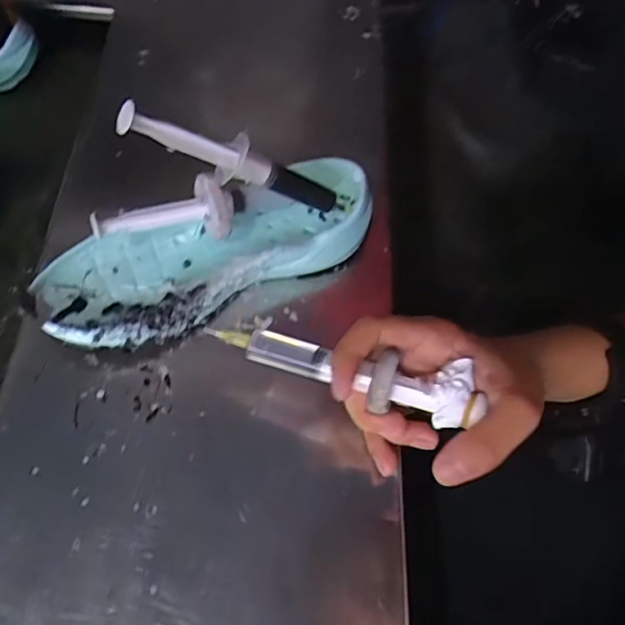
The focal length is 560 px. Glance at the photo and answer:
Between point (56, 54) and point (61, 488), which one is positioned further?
point (56, 54)

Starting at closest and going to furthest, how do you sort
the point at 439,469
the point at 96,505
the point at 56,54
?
the point at 439,469
the point at 96,505
the point at 56,54

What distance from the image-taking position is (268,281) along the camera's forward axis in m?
0.375

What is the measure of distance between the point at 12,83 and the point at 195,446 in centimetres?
36.6

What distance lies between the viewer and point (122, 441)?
12.77 inches

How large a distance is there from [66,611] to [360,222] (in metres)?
0.277

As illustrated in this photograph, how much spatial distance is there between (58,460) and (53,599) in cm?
7.0

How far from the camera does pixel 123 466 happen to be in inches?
12.48

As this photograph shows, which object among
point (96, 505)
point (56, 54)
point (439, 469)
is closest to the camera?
point (439, 469)

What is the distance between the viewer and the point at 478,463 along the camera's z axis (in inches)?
10.40

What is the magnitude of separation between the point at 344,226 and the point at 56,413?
8.36 inches

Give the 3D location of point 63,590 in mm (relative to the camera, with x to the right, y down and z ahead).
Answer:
(-126, 141, 286)

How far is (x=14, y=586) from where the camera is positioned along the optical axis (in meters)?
0.284

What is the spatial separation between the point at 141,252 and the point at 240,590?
0.209m

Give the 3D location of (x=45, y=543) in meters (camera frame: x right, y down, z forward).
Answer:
(-0.139, 0.121, 0.294)

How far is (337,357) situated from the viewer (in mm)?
273

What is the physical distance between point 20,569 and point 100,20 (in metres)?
0.447

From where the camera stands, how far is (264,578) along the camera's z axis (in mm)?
302

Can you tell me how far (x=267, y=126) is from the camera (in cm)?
101.2

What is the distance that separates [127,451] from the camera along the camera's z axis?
0.321m

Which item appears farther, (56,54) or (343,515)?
(56,54)

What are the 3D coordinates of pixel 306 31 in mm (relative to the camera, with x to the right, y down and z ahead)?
(-9, -395, 793)
